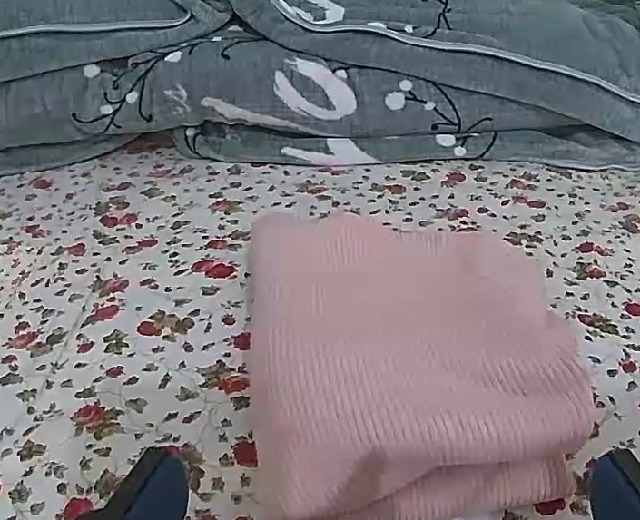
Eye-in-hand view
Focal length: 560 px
Q: I'm trying to figure out if the point at (585,393) or the point at (398,337) is closer to the camera. Which?
A: Between the point at (398,337) and the point at (585,393), the nearer to the camera turns out to be the point at (585,393).
Q: Is the point at (623,278) nearer to the point the photo was taken from than the point at (505,500)?
A: Nope.
Q: how far away is the point at (315,405) from the camera in this shot
A rough figure will do.
A: From where the picture was taken, the point at (315,405) is about 278 mm away.
